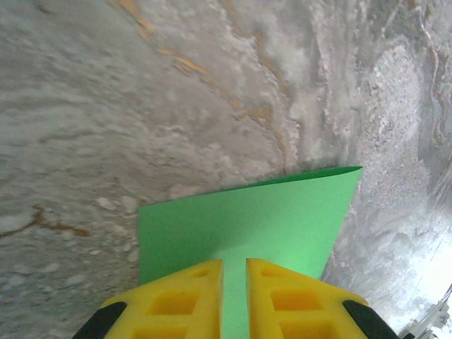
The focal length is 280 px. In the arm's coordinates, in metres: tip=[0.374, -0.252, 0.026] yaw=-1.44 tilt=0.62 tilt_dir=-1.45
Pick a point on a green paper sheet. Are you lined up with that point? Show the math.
Green paper sheet: at (284, 220)
Going straight down, the gripper lands at: (223, 263)
Offset right in the picture ~ 0.027 m
Offset up in the picture ~ 0.009 m
Picture right, in the arm's axes = (cos(yaw), sin(yaw)) = (cos(-1.44), sin(-1.44)) = (0.130, -0.991)
Picture up, in the arm's axes = (-sin(yaw), cos(yaw)) = (0.991, 0.130)
Move = offset right * picture right + offset up * picture up = 0.027 * (0.130, -0.991) + 0.009 * (0.991, 0.130) = (0.012, -0.026) m
Target = tip + move = (0.374, -0.252) + (0.012, -0.026) = (0.386, -0.278) m
Distance to move = sqrt(0.012**2 + (-0.026)**2) = 0.029 m
Lined up (within 0.02 m)? 0.029 >= 0.02, so no
